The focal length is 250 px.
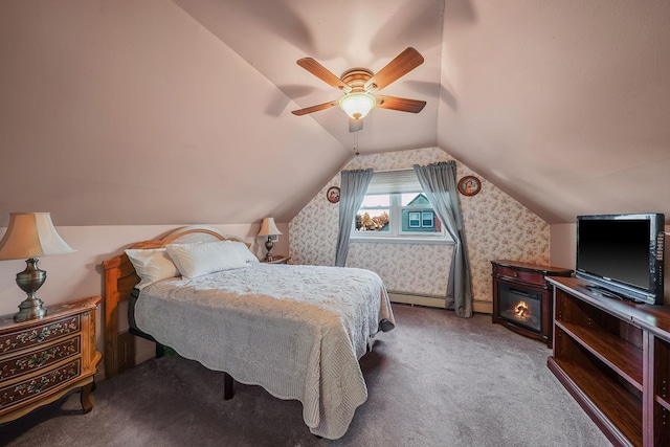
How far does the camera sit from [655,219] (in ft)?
4.72

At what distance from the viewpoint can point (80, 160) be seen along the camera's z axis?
63.4 inches

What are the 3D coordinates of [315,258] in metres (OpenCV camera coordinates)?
(-0.33, 0.59, 4.31)

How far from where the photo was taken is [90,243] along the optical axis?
2.06 metres

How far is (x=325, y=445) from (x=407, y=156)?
3.41m

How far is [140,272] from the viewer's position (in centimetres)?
218

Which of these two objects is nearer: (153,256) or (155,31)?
(155,31)

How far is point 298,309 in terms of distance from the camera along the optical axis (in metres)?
1.55

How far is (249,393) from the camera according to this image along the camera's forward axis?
1857 millimetres

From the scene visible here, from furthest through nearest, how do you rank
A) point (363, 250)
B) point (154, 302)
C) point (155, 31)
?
point (363, 250) > point (154, 302) > point (155, 31)

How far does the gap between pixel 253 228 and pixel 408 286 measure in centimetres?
249

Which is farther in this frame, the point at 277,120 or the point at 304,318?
the point at 277,120

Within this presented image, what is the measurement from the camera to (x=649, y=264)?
1490 millimetres

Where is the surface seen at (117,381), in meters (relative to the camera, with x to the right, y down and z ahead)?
(-1.75, 1.27, 2.02)

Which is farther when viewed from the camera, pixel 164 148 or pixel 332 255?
pixel 332 255

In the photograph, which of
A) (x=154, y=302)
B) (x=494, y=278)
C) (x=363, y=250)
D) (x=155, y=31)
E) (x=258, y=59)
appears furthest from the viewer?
(x=363, y=250)

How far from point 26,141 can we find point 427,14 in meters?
2.22

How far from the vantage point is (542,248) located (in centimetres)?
309

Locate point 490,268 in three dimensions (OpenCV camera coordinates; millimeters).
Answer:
(2076, 601, 3357)

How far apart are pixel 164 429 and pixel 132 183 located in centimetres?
173

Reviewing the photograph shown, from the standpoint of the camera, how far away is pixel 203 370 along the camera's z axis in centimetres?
216

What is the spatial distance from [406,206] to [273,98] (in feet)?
8.44

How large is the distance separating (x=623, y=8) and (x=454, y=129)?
1.73 m
